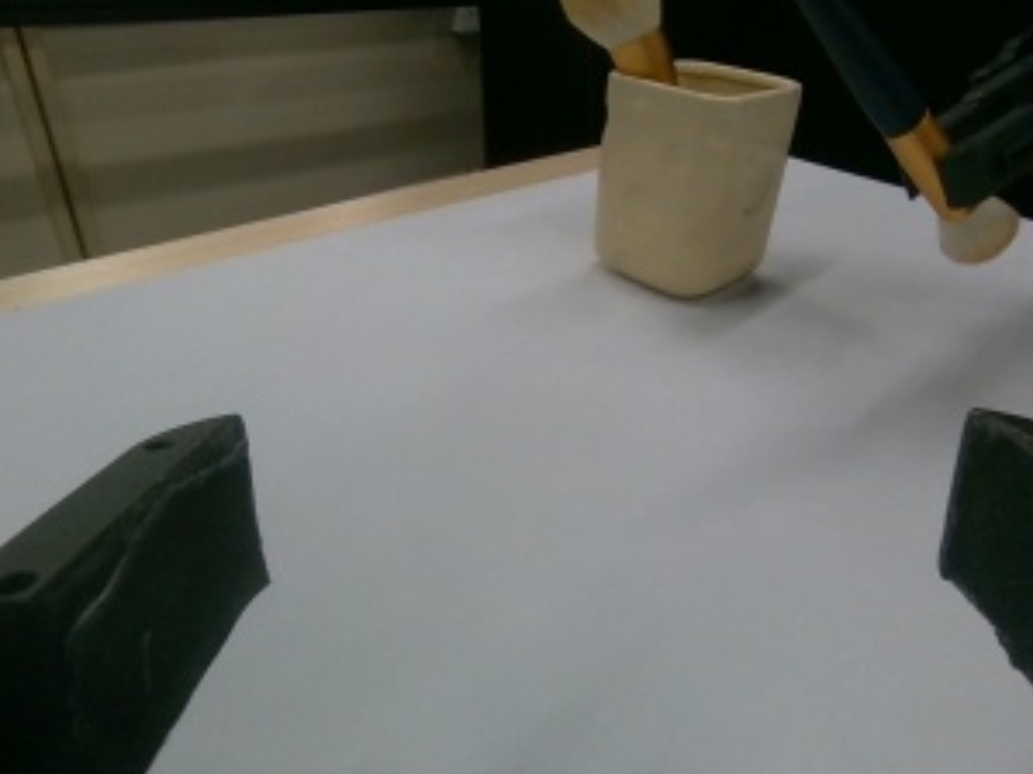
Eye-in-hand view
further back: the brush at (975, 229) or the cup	the cup
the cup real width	99 millimetres
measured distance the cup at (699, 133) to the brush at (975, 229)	130 millimetres
